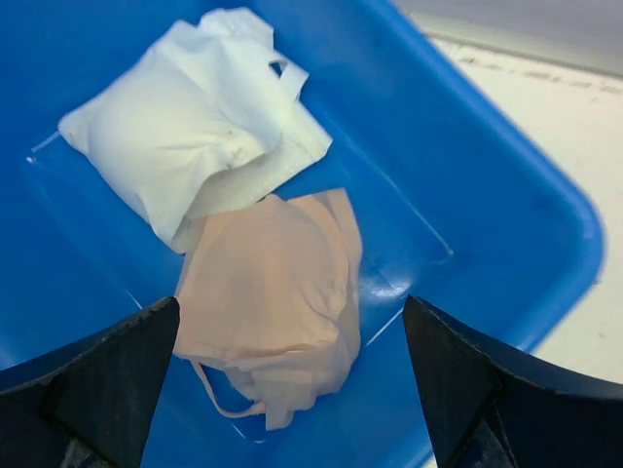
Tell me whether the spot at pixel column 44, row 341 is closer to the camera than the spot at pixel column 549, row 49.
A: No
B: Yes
B
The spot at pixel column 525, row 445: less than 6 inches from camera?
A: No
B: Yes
B
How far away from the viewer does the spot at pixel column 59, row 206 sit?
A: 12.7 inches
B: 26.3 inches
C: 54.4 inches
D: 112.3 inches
A
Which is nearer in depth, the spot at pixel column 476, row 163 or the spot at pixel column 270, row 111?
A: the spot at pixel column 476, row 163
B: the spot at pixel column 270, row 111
A
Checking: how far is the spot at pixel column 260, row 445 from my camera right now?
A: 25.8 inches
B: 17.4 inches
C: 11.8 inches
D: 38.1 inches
C
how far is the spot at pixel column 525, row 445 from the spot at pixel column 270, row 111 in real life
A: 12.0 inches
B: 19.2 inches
A
